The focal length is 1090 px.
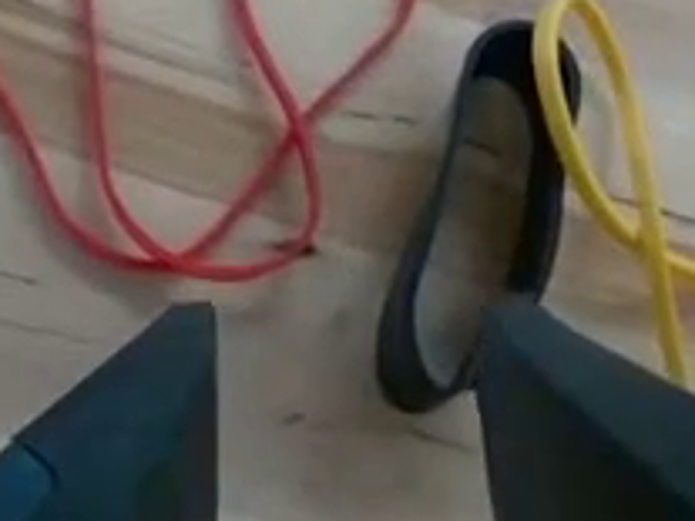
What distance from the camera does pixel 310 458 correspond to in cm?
16.7

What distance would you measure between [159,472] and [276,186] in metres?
0.108

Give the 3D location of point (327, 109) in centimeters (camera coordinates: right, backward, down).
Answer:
(-0.4, -18.0, -2.5)

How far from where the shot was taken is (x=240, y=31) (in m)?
0.179

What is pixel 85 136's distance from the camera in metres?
0.169

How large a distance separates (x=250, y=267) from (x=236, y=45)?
1.49 inches

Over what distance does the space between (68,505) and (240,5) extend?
0.128 meters

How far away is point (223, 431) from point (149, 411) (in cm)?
8.9

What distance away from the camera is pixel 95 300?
16.5 centimetres

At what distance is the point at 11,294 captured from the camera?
0.162 metres

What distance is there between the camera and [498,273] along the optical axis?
0.181m

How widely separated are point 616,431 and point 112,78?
117 mm

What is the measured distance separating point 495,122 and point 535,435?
104 mm

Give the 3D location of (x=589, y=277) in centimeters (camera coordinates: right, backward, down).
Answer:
(3.9, -18.4, 0.2)

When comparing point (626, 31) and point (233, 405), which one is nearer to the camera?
point (233, 405)

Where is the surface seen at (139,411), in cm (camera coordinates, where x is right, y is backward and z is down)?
(-1.5, -7.7, 1.1)

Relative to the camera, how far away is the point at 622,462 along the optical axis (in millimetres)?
74

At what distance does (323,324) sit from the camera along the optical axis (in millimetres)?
172

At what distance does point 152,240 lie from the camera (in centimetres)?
16.8
